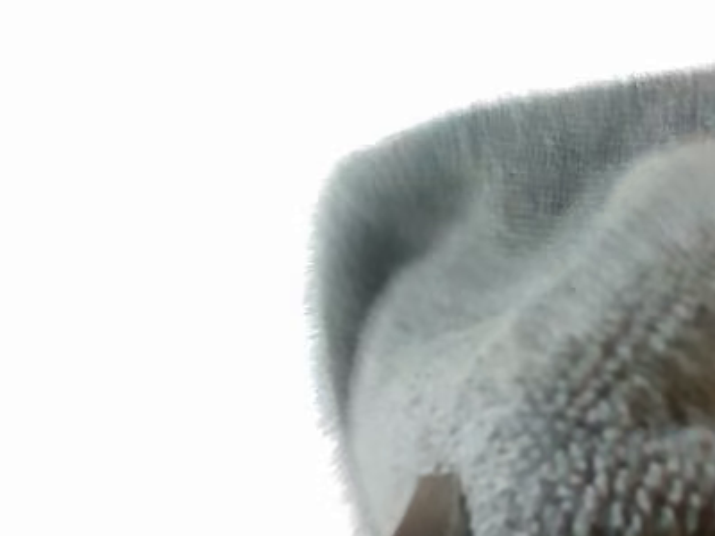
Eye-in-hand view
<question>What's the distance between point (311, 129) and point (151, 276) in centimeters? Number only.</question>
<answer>6.5</answer>
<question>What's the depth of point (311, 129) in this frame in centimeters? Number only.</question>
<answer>32.8</answer>
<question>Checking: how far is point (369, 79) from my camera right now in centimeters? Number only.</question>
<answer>32.5</answer>
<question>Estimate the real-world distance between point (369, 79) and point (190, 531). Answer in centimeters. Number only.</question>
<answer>14.0</answer>
